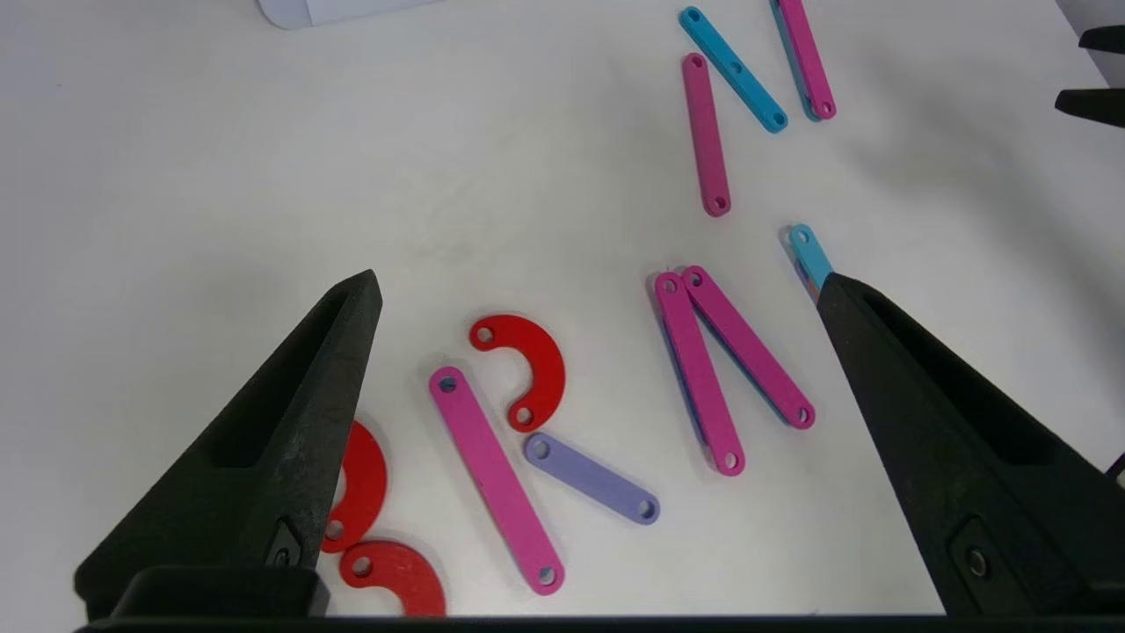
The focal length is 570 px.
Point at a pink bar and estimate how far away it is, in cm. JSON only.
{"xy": [478, 447], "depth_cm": 29.7}
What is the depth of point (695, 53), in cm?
41.9
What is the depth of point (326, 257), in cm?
31.0
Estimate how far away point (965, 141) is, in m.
0.493
